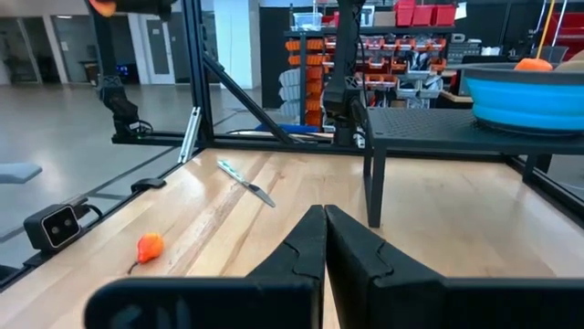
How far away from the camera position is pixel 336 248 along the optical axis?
0.268 ft

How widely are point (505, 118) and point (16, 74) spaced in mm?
6217

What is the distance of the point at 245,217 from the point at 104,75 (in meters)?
0.551

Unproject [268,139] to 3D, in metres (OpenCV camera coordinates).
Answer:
(-0.063, -0.070, 0.773)

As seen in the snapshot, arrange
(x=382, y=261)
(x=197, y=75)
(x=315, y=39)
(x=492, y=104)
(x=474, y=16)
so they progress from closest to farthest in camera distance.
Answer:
(x=382, y=261)
(x=492, y=104)
(x=197, y=75)
(x=315, y=39)
(x=474, y=16)

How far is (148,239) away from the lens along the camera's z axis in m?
0.369

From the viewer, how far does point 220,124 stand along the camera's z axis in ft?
11.348

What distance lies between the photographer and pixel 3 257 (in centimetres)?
162.8

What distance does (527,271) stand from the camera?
0.344 m

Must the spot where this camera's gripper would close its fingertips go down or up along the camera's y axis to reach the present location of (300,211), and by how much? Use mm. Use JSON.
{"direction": "down", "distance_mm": 55}

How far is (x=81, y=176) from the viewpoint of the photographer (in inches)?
102.77

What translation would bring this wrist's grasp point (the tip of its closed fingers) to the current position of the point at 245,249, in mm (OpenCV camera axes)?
(-72, 92, 280)

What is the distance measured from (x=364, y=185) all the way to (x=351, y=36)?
0.327m

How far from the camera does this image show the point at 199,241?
403mm

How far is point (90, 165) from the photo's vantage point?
285.1 cm

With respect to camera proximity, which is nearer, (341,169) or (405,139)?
(405,139)

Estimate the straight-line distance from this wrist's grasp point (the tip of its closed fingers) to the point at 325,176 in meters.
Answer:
0.498

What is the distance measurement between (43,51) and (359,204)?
5.857 metres

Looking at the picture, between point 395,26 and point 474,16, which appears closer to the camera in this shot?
point 395,26

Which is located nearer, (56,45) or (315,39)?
(315,39)

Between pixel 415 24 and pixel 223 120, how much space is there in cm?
226.8

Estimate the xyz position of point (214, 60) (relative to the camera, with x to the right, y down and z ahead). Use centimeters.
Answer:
(-18.6, -25.1, 70.3)

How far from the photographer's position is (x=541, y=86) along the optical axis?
34.6 centimetres

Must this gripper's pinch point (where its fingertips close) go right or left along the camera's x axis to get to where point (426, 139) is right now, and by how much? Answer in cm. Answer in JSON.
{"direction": "right", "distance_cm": 16.1}

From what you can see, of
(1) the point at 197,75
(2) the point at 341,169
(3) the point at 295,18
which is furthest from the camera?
(3) the point at 295,18

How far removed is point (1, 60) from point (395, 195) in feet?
20.270

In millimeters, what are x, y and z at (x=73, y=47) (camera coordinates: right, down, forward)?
(-3372, -1828, 4489)
